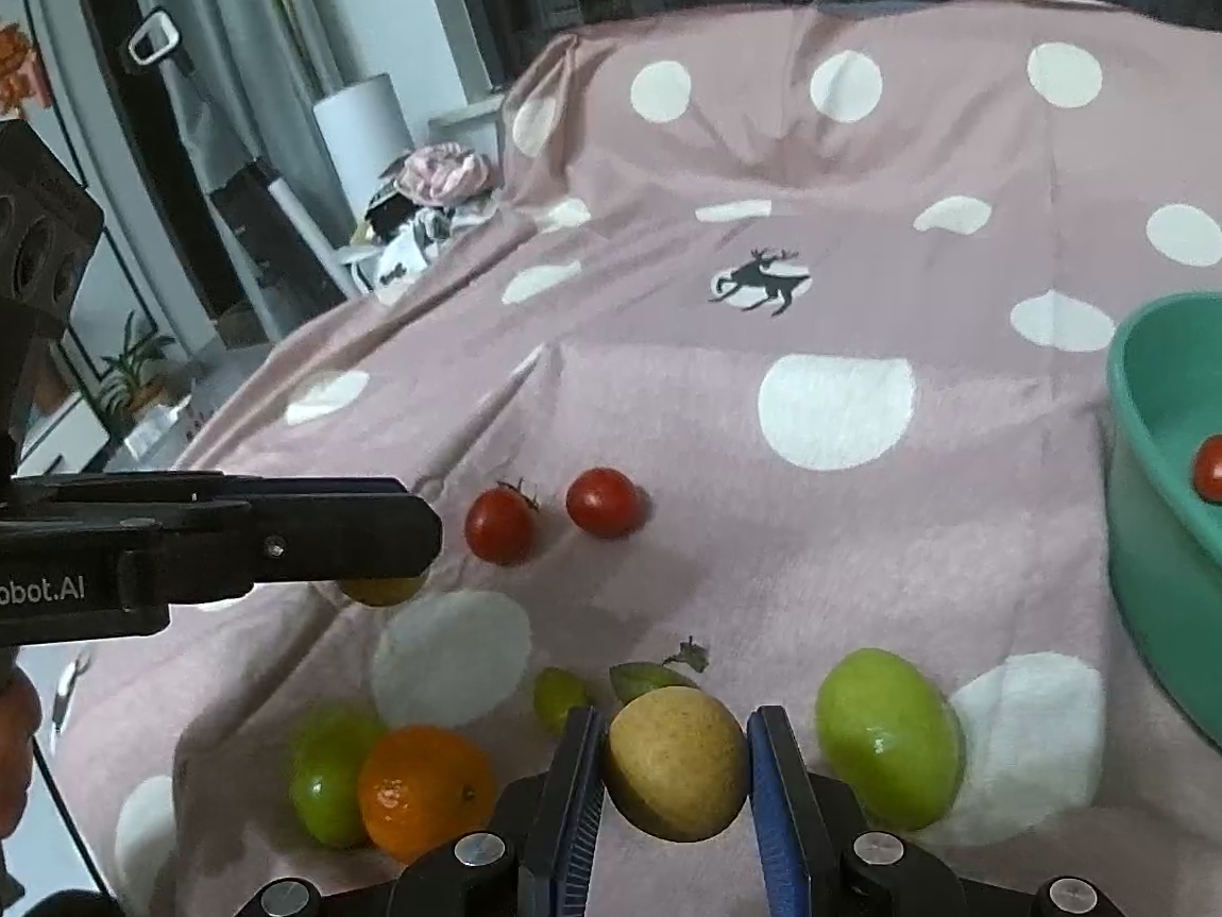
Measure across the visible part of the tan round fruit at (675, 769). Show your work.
Physical span ~ 2.8 cm
Endpoints: (673, 685), (678, 843)
Apparent span = sqrt((678 - 673)**2 + (843 - 685)**2) = 158 px
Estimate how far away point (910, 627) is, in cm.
20.0
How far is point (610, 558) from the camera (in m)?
0.263
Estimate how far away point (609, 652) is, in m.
0.230
